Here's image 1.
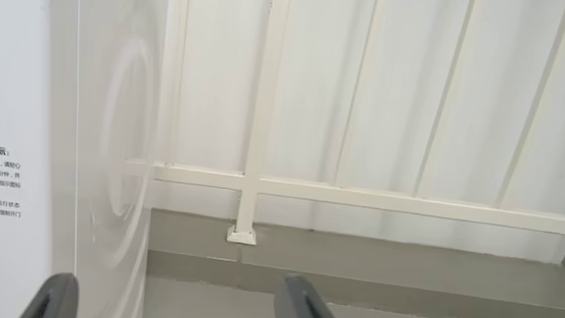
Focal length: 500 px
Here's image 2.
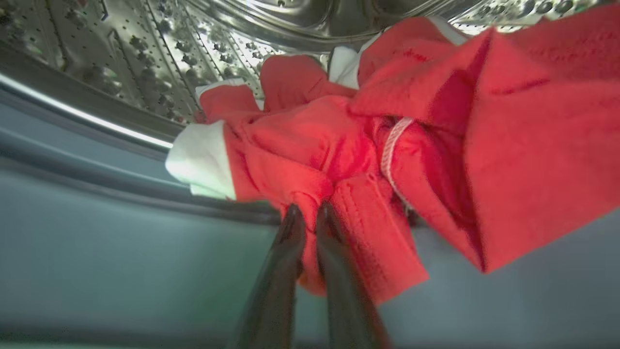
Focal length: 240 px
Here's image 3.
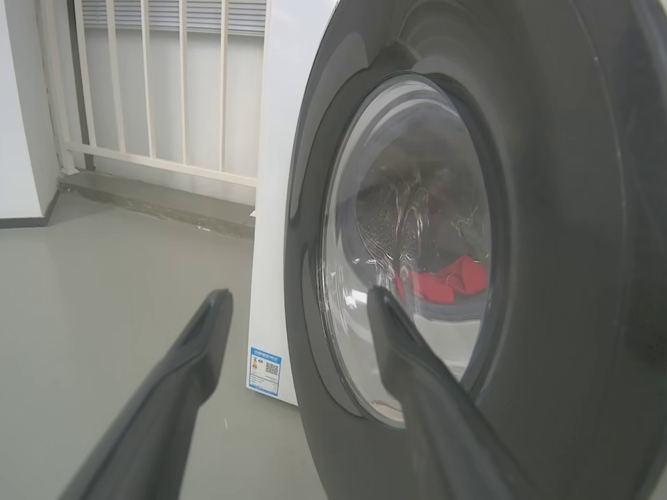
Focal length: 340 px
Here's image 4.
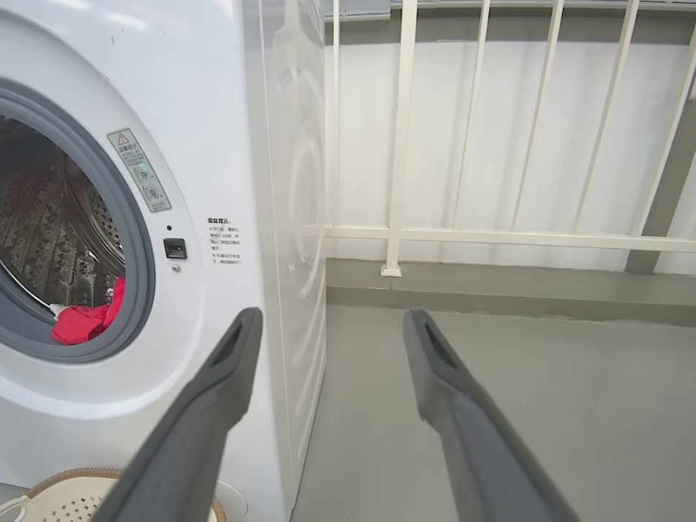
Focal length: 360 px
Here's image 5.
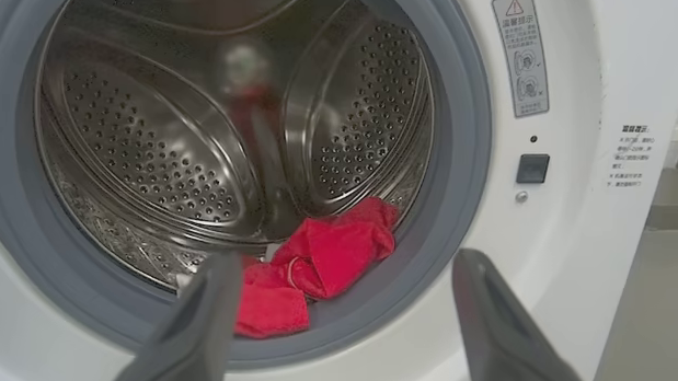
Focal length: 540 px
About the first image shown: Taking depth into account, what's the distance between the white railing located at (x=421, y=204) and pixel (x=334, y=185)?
Around 19.4 centimetres.
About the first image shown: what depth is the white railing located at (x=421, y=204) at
Around 122.6 centimetres.
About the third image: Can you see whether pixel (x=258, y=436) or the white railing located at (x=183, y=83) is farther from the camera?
The white railing located at (x=183, y=83).
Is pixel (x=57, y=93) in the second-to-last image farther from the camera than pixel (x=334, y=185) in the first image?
No.
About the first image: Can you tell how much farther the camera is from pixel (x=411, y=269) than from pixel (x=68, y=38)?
Around 95.5 centimetres.
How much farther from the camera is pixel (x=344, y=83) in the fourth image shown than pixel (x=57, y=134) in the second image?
95.8 centimetres.
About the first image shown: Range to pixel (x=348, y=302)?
Around 115.7 centimetres.
